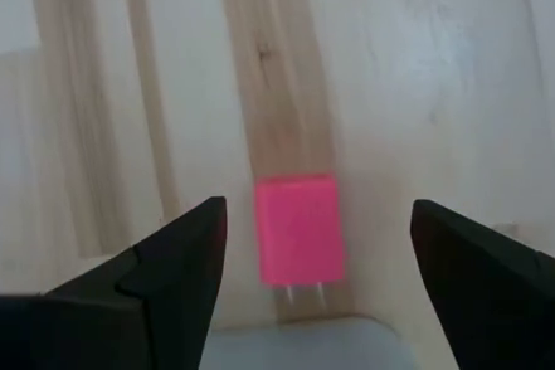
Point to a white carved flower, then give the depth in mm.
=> Not in the image
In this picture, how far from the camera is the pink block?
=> Approximately 152 millimeters
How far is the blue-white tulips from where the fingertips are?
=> Not in view
